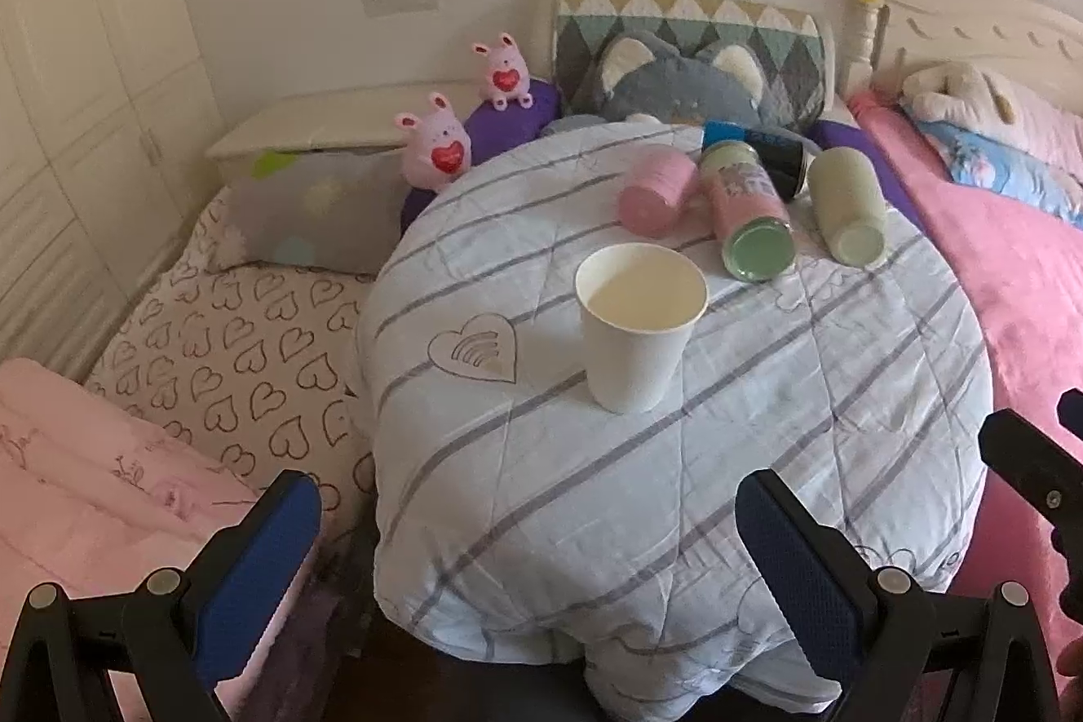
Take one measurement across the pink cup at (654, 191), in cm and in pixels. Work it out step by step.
Real span ≈ 5.8 cm
Edges: (626, 175), (685, 208)
Apparent span = √((685 - 626)² + (208 - 175)²) = 68 px
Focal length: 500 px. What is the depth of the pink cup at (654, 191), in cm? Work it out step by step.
Depth = focal length × real span / apparent span = 500 × 5.8 / 68 = 42.6 cm
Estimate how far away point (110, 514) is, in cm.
45.9
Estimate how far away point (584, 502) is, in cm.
27.2
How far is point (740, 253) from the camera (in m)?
0.37
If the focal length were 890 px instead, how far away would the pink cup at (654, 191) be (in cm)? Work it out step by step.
Depth = focal length × real span / apparent span = 890 × 5.8 / 68 = 75.9 cm
